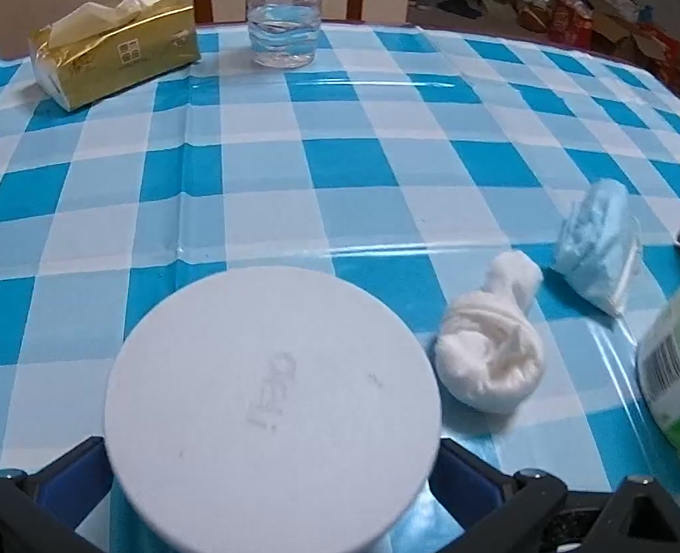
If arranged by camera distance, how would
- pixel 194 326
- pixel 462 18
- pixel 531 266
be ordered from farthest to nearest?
pixel 462 18 → pixel 531 266 → pixel 194 326

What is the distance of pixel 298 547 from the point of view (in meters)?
0.110

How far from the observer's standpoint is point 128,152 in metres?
0.325

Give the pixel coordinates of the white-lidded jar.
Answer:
[274,424]

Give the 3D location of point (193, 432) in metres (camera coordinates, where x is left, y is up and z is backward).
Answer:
(0.039, -0.042, -0.126)

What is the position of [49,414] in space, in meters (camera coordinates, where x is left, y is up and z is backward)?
(0.131, -0.061, -0.192)

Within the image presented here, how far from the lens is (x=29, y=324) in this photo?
0.222 metres

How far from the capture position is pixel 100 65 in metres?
0.355

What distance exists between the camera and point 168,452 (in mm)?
121

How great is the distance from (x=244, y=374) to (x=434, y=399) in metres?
0.057

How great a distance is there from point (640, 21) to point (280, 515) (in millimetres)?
4145

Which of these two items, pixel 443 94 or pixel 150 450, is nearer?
pixel 150 450

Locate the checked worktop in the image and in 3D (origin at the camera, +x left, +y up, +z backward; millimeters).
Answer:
[210, 197], at (79, 50, -299)

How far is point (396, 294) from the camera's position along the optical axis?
0.856 ft

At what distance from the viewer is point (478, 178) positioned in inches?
13.46

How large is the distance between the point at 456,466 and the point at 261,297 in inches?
3.15

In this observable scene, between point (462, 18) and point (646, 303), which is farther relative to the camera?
point (462, 18)

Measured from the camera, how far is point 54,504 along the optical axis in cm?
9.3

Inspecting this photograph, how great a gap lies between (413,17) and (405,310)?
9.909ft
